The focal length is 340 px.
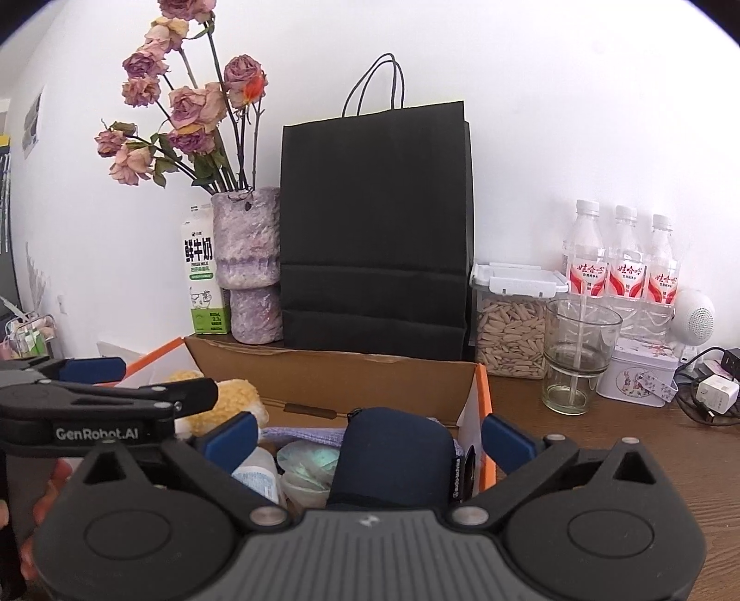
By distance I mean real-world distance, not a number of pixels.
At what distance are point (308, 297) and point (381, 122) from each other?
246 mm

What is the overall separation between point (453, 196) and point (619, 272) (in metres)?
0.242

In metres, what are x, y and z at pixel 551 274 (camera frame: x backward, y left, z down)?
(-0.399, -0.234, -0.077)

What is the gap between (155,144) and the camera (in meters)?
0.415

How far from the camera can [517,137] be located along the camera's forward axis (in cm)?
38.5

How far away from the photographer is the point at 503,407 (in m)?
0.339

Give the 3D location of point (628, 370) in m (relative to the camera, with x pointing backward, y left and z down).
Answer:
(-0.313, -0.294, 0.042)

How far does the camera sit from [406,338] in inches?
16.58

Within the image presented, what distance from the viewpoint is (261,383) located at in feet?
1.146

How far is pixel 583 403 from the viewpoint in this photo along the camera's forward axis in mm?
307

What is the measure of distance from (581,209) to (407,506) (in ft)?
1.328

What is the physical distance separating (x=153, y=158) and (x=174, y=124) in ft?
0.386

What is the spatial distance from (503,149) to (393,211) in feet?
0.636

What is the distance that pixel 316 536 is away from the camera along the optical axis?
50 millimetres

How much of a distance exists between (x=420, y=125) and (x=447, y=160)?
54mm

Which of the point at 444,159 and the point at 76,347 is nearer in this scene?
the point at 444,159

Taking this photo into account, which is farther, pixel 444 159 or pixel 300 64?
pixel 300 64

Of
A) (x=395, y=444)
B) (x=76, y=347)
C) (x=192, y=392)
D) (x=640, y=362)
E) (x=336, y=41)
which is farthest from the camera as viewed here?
(x=76, y=347)

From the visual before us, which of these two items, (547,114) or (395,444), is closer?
(395,444)

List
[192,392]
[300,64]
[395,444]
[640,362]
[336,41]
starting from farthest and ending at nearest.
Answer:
[300,64] > [336,41] > [640,362] > [395,444] > [192,392]

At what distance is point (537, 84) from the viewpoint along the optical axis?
342 millimetres

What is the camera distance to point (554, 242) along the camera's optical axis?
1.373 feet

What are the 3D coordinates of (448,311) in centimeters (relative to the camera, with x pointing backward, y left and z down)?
(-38.9, -8.8, -2.6)
